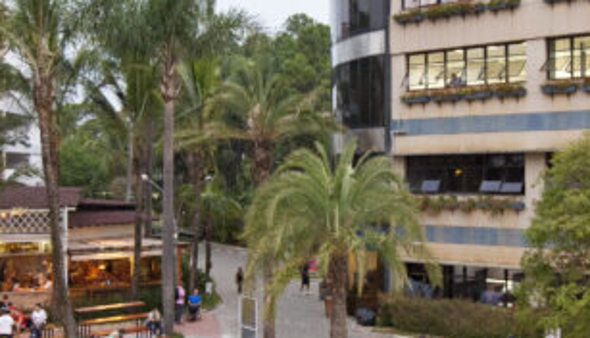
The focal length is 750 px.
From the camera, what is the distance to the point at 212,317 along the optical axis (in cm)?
3159

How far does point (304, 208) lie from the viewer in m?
14.7

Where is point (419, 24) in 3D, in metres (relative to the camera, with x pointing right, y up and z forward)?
(5.28, 6.03, 31.46)

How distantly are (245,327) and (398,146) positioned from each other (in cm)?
1254

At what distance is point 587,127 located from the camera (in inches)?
1029

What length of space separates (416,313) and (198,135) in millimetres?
11222

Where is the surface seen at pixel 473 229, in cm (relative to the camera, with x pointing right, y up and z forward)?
(711, -241, 2921)

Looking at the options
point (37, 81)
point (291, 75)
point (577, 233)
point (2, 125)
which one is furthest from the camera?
point (291, 75)

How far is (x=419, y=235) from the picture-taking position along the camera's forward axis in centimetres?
1497

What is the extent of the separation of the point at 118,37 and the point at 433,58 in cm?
1274

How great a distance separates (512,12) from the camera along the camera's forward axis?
28.8 meters

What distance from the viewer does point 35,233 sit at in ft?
112

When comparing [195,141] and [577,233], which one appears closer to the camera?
[577,233]

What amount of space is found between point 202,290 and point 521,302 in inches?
874

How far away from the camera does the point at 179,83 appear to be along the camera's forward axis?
28304 millimetres

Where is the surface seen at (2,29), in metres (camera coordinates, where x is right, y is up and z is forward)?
(-9.29, 4.42, 25.18)

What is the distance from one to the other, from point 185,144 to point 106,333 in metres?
8.82

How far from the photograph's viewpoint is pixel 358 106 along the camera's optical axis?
33.7m

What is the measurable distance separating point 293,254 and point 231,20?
14641 millimetres

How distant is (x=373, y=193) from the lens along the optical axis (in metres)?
14.8

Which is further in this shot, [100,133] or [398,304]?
[100,133]

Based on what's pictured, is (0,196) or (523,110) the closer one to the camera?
(523,110)

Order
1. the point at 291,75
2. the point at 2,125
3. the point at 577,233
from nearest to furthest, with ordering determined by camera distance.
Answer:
1. the point at 577,233
2. the point at 2,125
3. the point at 291,75
